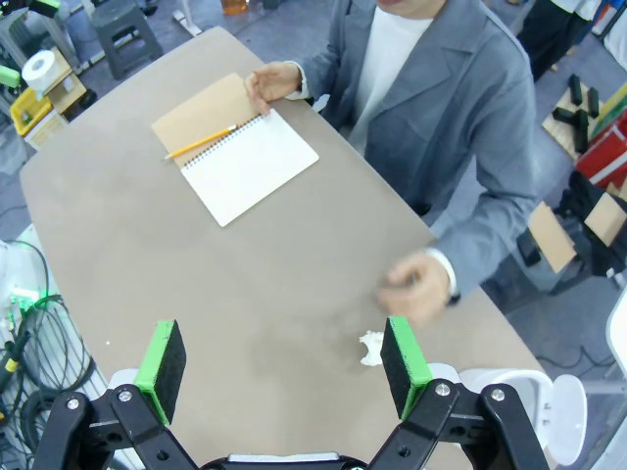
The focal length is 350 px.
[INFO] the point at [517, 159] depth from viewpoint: 49.2 centimeters
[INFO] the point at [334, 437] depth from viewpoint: 48.4 centimeters
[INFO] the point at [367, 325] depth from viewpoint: 53.5 centimeters
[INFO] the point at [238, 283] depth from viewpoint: 55.2 centimeters
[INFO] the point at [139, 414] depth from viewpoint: 8.0 centimeters
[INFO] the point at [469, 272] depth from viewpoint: 47.7 centimeters
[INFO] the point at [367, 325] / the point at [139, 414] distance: 48.1 centimeters
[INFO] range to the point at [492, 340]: 52.9 centimeters
